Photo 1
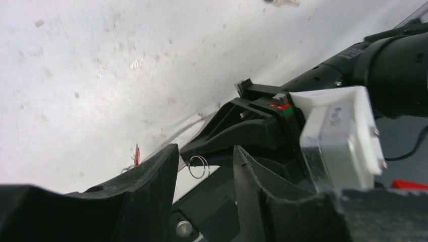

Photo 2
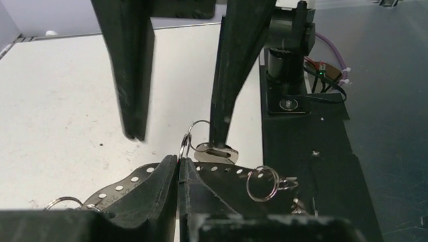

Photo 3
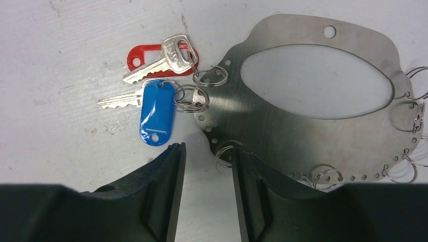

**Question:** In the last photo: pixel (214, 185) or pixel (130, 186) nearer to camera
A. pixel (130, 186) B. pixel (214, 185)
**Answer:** A. pixel (130, 186)

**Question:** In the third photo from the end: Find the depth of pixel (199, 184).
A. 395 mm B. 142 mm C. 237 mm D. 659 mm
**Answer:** A. 395 mm

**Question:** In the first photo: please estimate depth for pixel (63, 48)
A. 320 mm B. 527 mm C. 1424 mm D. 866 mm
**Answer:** A. 320 mm

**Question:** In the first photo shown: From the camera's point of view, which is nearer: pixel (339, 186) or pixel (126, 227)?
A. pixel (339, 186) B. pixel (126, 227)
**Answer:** B. pixel (126, 227)

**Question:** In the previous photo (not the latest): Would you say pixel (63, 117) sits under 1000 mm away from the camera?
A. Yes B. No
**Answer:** A. Yes

